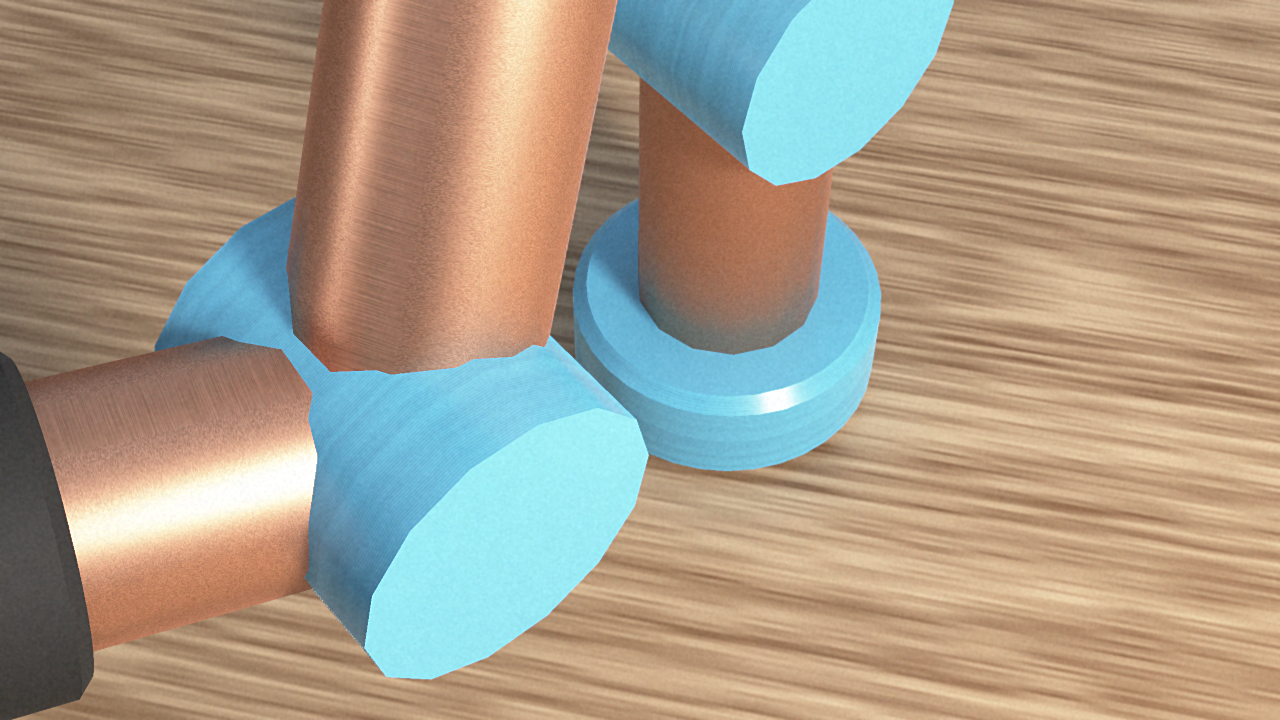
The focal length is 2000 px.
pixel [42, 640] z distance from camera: 34.6 cm
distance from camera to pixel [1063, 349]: 61.1 cm
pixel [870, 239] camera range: 63.7 cm
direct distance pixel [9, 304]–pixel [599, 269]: 18.7 cm
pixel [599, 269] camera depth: 58.3 cm
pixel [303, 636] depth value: 54.8 cm
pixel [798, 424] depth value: 56.7 cm
